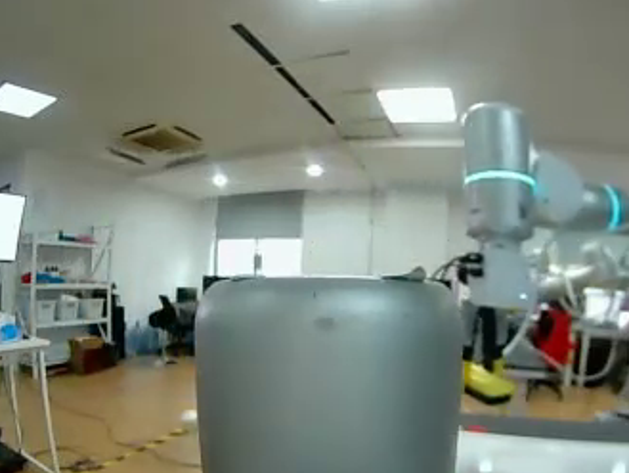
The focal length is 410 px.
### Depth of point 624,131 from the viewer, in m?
2.847

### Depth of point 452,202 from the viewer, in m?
5.009

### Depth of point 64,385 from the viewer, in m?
3.175

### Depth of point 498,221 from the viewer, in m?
0.481

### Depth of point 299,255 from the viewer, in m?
5.533

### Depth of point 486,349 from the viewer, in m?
0.535

